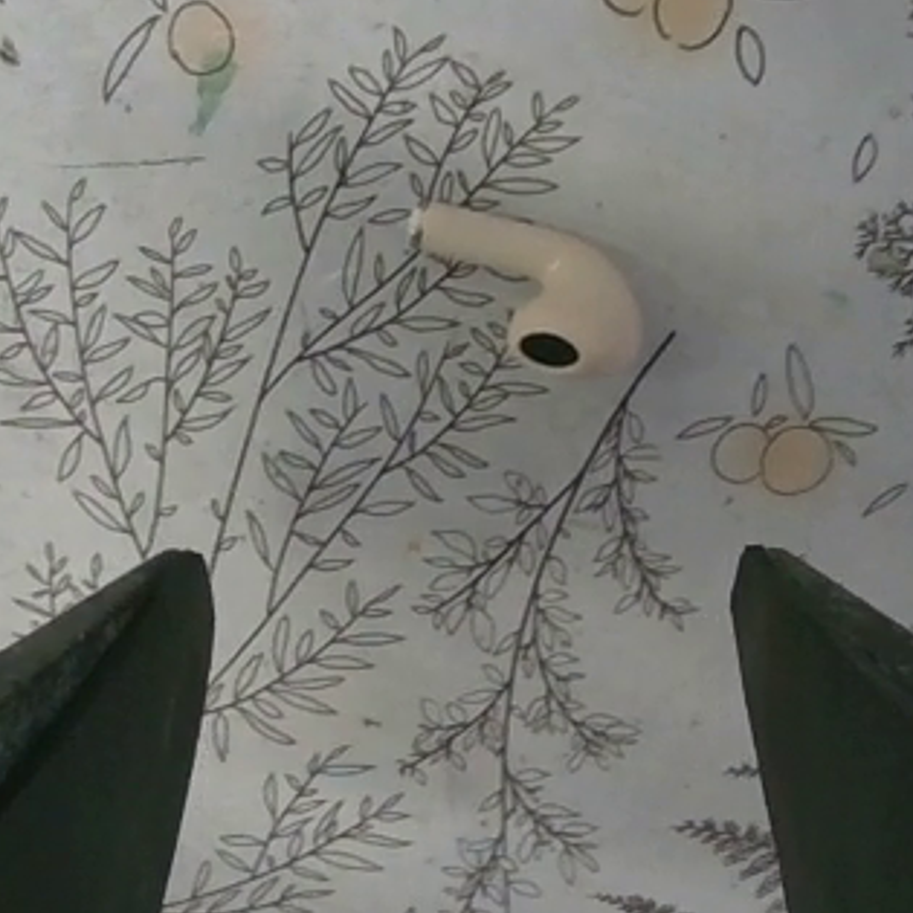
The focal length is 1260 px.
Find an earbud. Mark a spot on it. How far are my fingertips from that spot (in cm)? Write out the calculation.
Where the fingertips would meet: pixel (468, 580), depth ~ 14.9 cm
Earbud: pixel (578, 323), depth ~ 15.5 cm
Forward = object depth - fingertip depth = 15.5 - 14.9 = 0.6 cm
Right of the fingertips ~ 1.3 cm
Down from the fingertips ~ -3.1 cm
Total distance = sqrt(forward**2 + right**2 + down**2) = sqrt(0.6**2 + 1.3**2 + (-3.1)**2) = 3.4 cm
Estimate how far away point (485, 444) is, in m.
0.169
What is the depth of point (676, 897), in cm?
19.8
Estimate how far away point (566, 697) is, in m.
0.184
